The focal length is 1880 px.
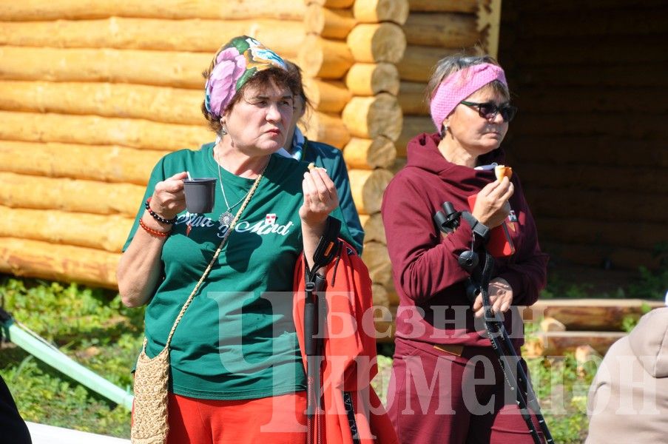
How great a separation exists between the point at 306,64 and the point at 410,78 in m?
0.94

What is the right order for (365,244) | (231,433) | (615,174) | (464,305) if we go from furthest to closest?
(615,174) > (365,244) > (464,305) > (231,433)

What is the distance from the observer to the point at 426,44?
14312 millimetres

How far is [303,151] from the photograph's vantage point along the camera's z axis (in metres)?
9.67

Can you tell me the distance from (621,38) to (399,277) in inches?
642

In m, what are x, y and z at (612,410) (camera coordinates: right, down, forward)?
(1.14, 0.77, 7.70)

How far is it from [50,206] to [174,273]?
12707mm

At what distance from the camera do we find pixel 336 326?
607 centimetres

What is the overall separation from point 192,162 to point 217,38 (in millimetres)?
9266

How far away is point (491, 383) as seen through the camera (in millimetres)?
7242

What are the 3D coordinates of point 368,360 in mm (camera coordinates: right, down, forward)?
(110, 450, 6098)

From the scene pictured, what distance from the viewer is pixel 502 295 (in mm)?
7328

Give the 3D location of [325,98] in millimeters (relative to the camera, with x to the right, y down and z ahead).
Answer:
(-65, -905, 13719)

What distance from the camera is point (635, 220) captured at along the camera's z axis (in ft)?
76.2

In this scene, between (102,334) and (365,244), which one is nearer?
(365,244)

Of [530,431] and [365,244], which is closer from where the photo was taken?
[530,431]

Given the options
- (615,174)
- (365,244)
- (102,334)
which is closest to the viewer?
(365,244)

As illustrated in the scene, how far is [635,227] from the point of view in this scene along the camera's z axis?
2317 cm

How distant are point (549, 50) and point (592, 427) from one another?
56.4 feet

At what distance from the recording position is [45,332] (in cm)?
1623

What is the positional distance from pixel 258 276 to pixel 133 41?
36.6ft

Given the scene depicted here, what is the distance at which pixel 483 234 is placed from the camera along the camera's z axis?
6.95 m

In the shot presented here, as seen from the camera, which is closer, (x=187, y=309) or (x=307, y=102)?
(x=187, y=309)
